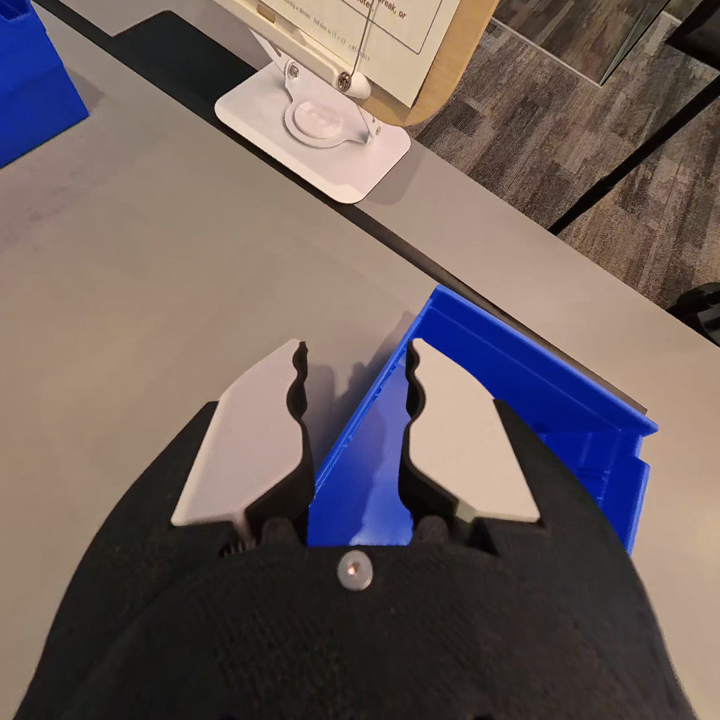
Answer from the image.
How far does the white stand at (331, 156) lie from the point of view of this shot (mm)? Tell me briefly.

I'd estimate 393 mm.

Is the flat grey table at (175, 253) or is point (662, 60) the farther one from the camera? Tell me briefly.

It's point (662, 60).

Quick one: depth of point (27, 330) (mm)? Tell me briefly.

The depth is 279 mm.

